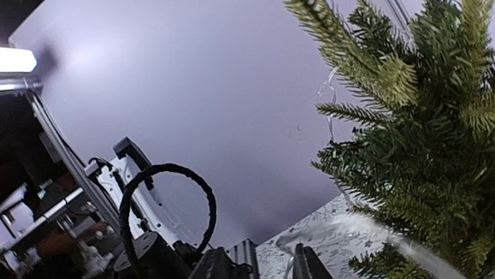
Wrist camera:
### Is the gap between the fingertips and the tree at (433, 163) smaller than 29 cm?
yep

